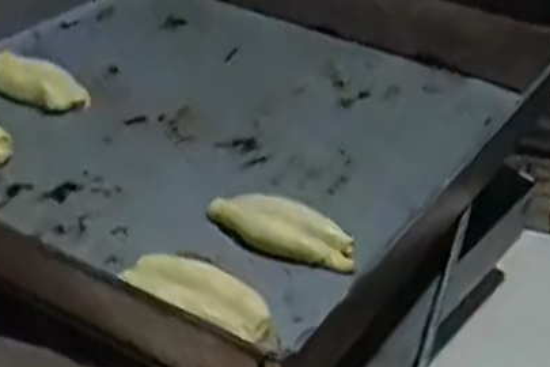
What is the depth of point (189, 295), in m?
0.497
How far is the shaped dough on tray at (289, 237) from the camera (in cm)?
55.3
